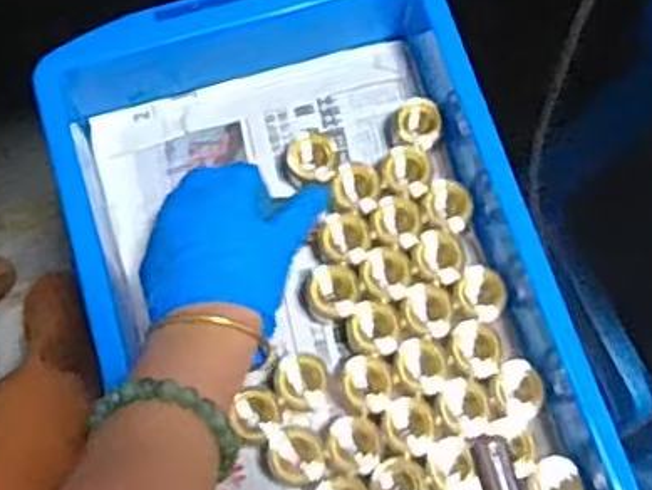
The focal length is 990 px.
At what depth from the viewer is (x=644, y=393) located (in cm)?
91.7

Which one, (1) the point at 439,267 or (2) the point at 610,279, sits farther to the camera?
(2) the point at 610,279

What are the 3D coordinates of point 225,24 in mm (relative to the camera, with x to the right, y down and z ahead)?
(-60, -133, 588)

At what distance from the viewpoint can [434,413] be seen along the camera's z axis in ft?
1.815

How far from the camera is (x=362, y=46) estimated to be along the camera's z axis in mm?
614

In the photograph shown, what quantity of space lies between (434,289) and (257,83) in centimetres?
17.9

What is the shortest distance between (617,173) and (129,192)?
0.469 meters

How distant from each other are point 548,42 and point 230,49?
0.375 meters

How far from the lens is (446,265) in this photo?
1.898 feet

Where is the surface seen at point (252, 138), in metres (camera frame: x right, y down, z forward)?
(-0.046, -0.068, 0.624)

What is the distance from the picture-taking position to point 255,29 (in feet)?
1.956

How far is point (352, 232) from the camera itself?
22.86 inches

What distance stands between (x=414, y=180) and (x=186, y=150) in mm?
145

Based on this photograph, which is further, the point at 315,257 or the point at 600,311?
the point at 600,311

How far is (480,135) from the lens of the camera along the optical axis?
554mm

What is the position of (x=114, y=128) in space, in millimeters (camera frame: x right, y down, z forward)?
(-132, -74, 621)

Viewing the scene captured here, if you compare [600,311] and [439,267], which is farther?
[600,311]

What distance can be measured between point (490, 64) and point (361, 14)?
1.023ft

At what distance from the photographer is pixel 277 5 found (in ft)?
1.943

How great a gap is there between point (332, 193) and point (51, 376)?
0.679 feet

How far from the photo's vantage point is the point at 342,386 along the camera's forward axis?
0.561m
